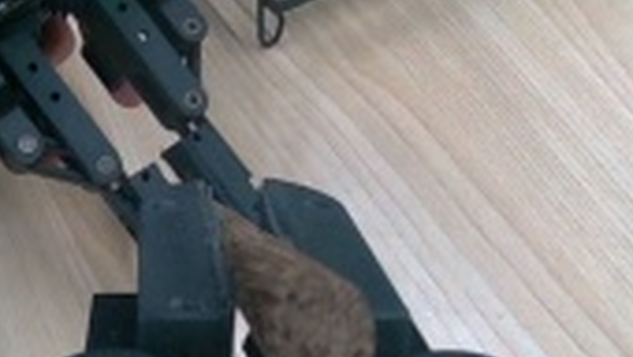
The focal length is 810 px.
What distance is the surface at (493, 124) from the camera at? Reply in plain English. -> Around 33.9 centimetres.
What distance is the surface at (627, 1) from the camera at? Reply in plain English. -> Around 38.6 centimetres.
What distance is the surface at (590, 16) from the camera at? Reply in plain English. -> Around 38.0 centimetres.
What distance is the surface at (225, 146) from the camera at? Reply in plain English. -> Around 23.8 centimetres.
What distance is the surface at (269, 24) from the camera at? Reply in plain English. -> Around 36.8 centimetres.
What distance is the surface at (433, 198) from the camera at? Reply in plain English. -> Around 31.5 centimetres.
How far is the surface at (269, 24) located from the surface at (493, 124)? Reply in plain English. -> Somewhere around 10.6 centimetres.
